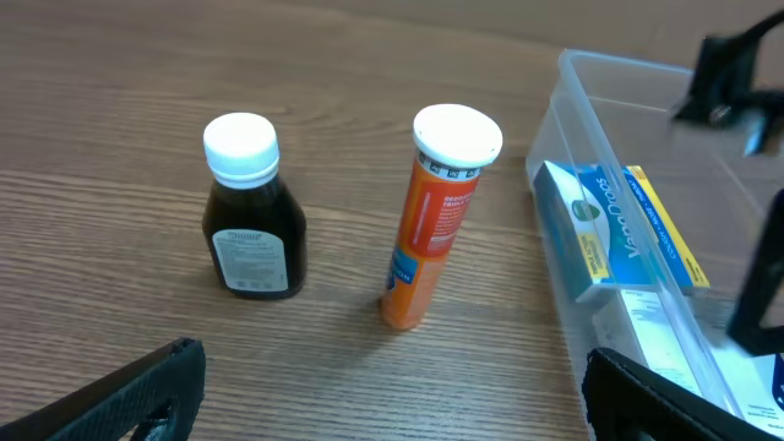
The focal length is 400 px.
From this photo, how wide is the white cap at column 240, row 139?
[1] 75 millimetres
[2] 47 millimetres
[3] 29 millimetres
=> [3] 29 millimetres
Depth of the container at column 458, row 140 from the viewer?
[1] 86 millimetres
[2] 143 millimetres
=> [2] 143 millimetres
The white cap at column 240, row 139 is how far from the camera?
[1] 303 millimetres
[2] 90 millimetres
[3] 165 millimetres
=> [3] 165 millimetres
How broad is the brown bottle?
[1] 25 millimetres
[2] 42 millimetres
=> [2] 42 millimetres
